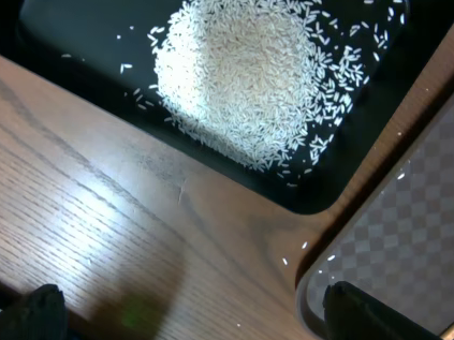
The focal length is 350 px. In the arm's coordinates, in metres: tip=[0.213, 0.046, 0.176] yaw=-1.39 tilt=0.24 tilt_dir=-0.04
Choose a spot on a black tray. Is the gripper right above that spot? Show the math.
Black tray: pixel (57, 20)
Going straight down, the gripper lands at: (178, 169)
Gap right in the picture ≈ -0.087 m
Gap up in the picture ≈ 0.109 m
Picture right, in the arm's axes = (cos(yaw), sin(yaw)) = (cos(-1.39), sin(-1.39)) = (0.180, -0.984)
Picture up, in the arm's axes = (-sin(yaw), cos(yaw)) = (0.984, 0.180)
Move = gap right × picture right + gap up × picture up = -0.087 × (0.180, -0.984) + 0.109 × (0.984, 0.180) = (0.092, 0.105) m
New position = tip + move = (0.213, 0.046) + (0.092, 0.105) = (0.305, 0.151) m
Length of the move = √(0.092² + 0.105²) = 0.140 m
Lined up (within 0.02 m)? 0.140 ≥ 0.02, so no
